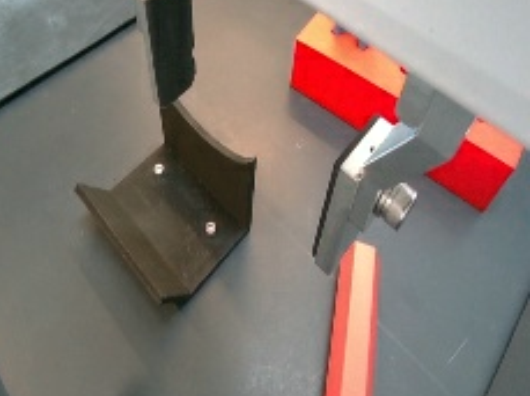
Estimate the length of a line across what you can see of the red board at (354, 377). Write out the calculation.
Real span: about 3.2 cm
Opposite edges: (327, 376), (373, 379)
Apparent span = sqrt((373 - 327)^2 + (379 - 376)^2) = 46 px
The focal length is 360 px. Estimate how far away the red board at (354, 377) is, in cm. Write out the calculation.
Distance from the camera = focal length * real span / apparent span = 360 * 3.2 / 46 = 25.0 cm
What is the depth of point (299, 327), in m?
0.302
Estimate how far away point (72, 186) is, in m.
0.364
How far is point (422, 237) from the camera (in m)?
0.342
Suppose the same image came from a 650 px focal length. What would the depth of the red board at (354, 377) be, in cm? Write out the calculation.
Distance from the camera = focal length * real span / apparent span = 650 * 3.2 / 46 = 45.2 cm
